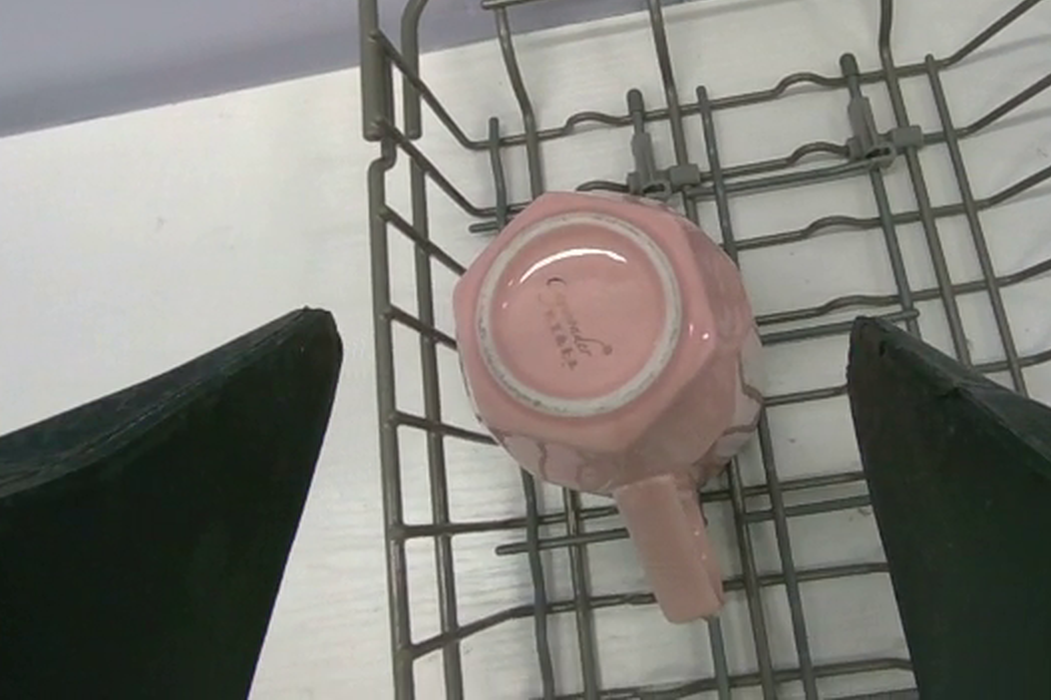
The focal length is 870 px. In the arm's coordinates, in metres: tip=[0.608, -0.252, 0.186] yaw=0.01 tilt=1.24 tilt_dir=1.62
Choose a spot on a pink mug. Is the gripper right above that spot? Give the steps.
Pink mug: pixel (603, 312)
Going straight down, the gripper lands at: (620, 377)
Gap right in the picture ≈ -0.004 m
Gap up in the picture ≈ 0.015 m
Picture right, in the arm's axes = (cos(yaw), sin(yaw)) = (cos(0.01), sin(0.01)) = (1.000, 0.010)
Picture up, in the arm's axes = (-sin(yaw), cos(yaw)) = (-0.010, 1.000)
Move = gap right × picture right + gap up × picture up = -0.004 × (1.000, 0.010) + 0.015 × (-0.010, 1.000) = (-0.004, 0.015) m
Goal = tip + move = (0.608, -0.252) + (-0.004, 0.015) = (0.604, -0.237) m
Distance to move = √((-0.004)² + 0.015²) = 0.016 m
Lined up (within 0.02 m)? 0.016 < 0.02, so yes
